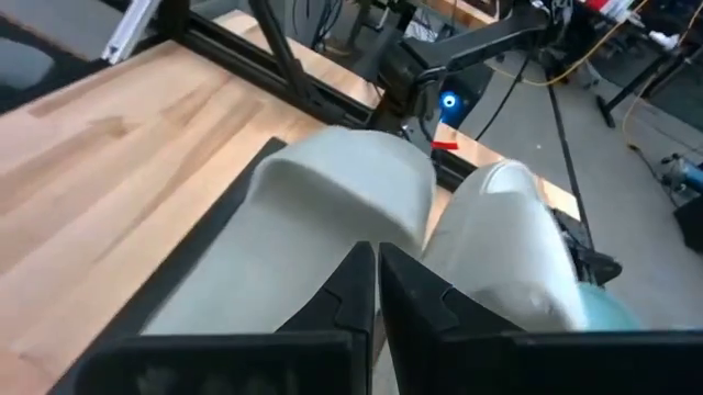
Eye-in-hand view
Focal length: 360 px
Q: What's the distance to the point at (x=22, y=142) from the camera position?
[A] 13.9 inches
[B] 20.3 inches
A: A
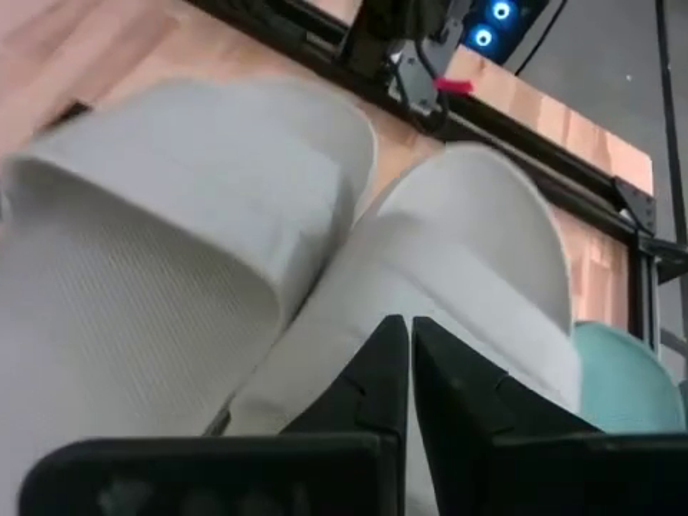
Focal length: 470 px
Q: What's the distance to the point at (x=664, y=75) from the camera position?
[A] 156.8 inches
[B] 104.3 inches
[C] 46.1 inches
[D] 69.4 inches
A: B
